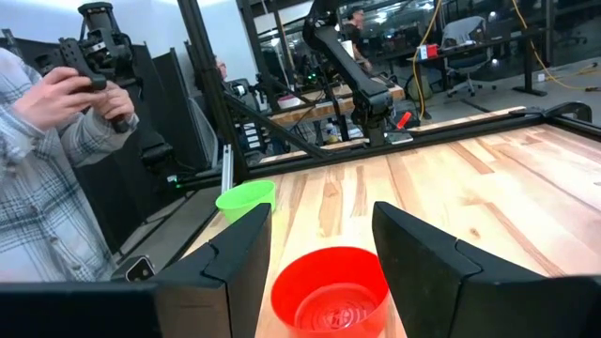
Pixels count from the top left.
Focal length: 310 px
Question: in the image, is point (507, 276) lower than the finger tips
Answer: Yes.

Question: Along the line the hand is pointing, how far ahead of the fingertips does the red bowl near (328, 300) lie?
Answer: 7 inches.

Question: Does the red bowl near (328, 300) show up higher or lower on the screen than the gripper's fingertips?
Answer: Lower.

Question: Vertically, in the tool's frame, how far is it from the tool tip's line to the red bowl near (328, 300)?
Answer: Down: 8 inches.

